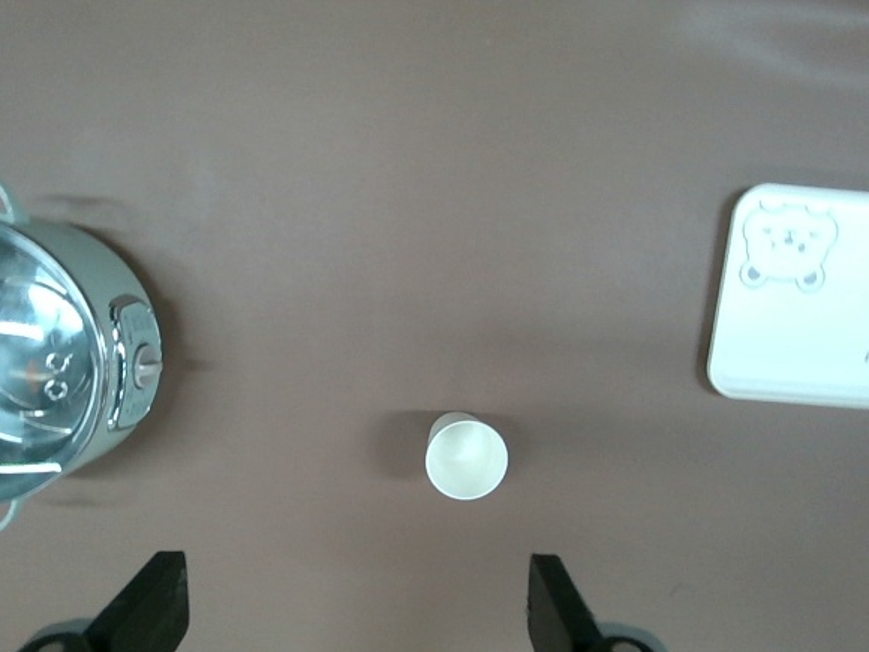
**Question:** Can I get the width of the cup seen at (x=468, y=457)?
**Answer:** Just about 75 mm.

